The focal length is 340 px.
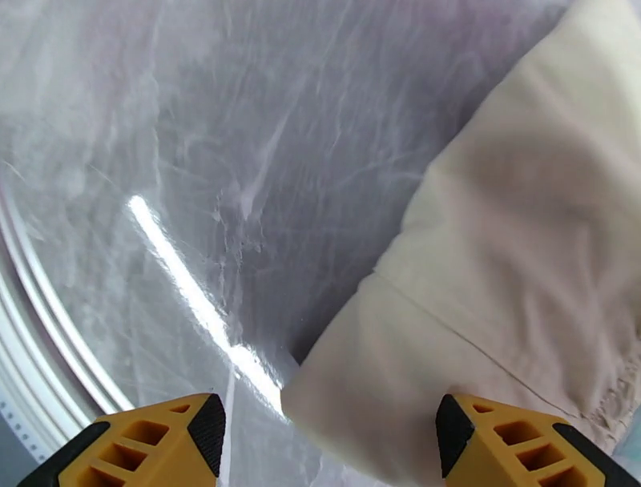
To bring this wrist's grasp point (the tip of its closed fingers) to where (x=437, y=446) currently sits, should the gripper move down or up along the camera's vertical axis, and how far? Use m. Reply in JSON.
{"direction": "down", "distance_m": 0.018}

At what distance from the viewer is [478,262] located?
10.5cm

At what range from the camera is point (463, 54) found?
130 mm

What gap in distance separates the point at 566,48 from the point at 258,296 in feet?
0.621

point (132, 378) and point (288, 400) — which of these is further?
point (132, 378)

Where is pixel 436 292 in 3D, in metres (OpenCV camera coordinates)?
(0.034, 0.015, 0.105)

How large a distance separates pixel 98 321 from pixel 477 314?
0.551ft

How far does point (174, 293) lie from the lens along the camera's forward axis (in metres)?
0.135

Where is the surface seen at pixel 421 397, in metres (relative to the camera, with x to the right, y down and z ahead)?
(0.029, 0.049, 0.097)

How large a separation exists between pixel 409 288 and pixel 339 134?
0.067 meters

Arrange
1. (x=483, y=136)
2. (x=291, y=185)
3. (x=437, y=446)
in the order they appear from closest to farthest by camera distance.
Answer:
1. (x=437, y=446)
2. (x=483, y=136)
3. (x=291, y=185)

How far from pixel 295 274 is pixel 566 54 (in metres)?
0.167

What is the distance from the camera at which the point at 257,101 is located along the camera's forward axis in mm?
128

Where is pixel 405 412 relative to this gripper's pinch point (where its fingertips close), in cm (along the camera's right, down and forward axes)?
(2.2, 0.5, 0.8)

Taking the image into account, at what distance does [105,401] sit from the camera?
140mm

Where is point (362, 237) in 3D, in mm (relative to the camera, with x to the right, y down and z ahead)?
(13, -3, 138)

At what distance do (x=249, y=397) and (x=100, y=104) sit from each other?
6.23 inches

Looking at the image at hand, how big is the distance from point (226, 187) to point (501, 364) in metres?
0.122

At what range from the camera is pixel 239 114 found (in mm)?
128

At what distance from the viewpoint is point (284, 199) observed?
0.134 metres

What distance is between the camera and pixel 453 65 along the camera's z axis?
0.131 meters

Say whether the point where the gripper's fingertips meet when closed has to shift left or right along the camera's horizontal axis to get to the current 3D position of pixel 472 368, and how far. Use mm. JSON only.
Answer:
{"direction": "right", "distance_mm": 44}

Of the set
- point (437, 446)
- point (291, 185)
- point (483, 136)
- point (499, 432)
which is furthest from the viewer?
point (291, 185)

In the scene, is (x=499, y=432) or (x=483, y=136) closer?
(x=499, y=432)

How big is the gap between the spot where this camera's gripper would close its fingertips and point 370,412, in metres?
0.017

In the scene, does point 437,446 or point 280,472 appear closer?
point 437,446

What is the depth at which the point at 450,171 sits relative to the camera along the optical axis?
0.377 feet
